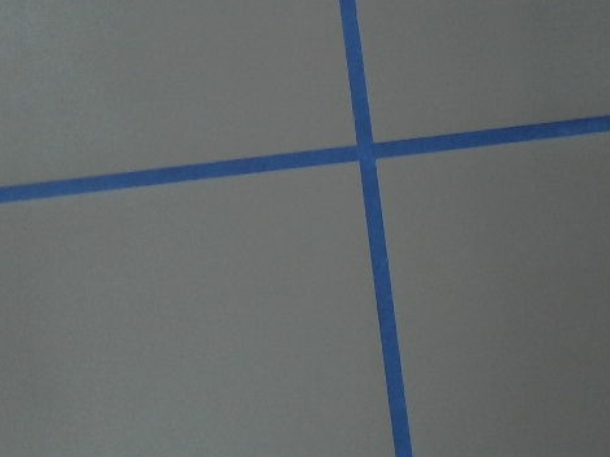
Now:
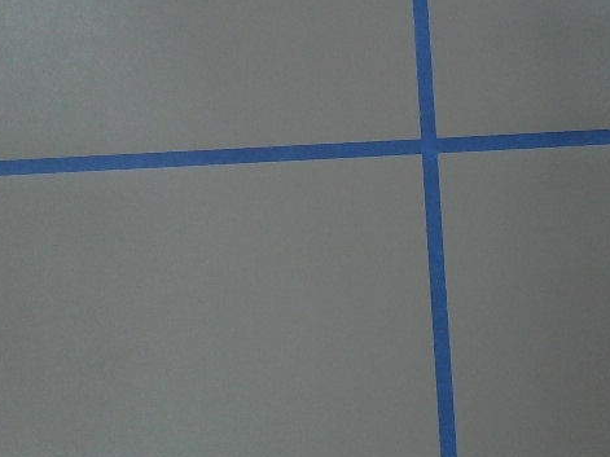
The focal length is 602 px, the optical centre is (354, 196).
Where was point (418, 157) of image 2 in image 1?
[355, 164]
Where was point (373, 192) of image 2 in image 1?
[310, 205]
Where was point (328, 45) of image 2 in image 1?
[251, 50]
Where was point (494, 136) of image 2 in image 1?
[434, 136]
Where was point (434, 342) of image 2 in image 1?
[383, 359]
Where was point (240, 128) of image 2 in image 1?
[163, 146]
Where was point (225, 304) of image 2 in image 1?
[162, 335]
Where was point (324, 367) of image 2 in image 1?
[270, 392]
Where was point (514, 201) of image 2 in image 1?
[459, 204]
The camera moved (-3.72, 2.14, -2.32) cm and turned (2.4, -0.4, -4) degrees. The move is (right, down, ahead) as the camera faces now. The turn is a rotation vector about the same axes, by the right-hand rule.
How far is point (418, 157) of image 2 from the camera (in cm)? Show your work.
Same point in image 1: (355, 164)
Lens distortion: small
With the camera's turn undone = (355, 164) rotated by (-2.4, 0.4, 4) degrees = (361, 190)
Parallax in x = 361 − 418 = -57 px
Pixels from centre = 361 − 354 = 7 px
Depth = (focal length × move right − pixels from centre × move ahead) ÷ parallax = (602 × (-3.72) − 7 × (-2.32)) ÷ (-57) = (-2239.44 − (-16.24)) ÷ (-57) = -2223.2 ÷ (-57) = 39.0 cm
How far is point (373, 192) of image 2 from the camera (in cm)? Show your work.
Same point in image 1: (310, 205)
Lens distortion: small
With the camera's turn undone = (310, 205) rotated by (-2.4, 0.4, 4) degrees = (313, 227)
Parallax in x = 313 − 373 = -60 px
Pixels from centre = 313 − 354 = -41 px
Depth = (focal length × move right − pixels from centre × move ahead) ÷ parallax = (602 × (-3.72) − (-41) × (-2.32)) ÷ (-60) = (-2239.44 − 95.12) ÷ (-60) = -2334.56 ÷ (-60) = 38.9 cm
